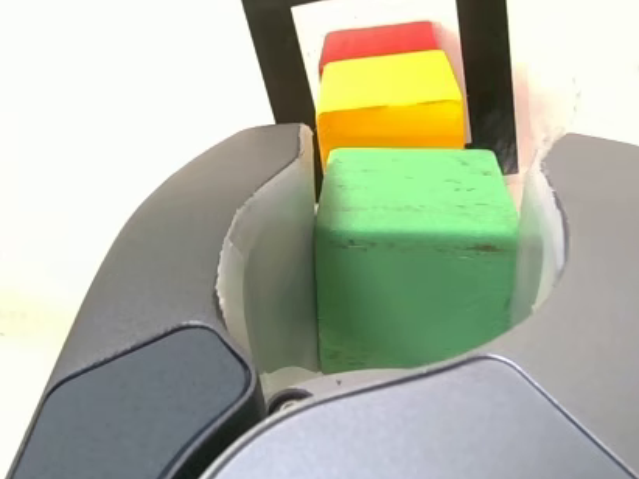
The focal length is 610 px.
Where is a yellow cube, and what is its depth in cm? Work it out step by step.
Pixel: (395, 100)
Opposite edges: (318, 115), (461, 95)
Size in pixels = √((461 - 318)² + (115 - 95)²) = 144 px
Actual size ≈ 3.9 cm
Depth = focal length · actual size / size in pixels = 610 · 3.9 / 144 = 16.5 cm
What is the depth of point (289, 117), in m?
0.256
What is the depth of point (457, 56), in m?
0.237
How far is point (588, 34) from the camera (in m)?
0.229
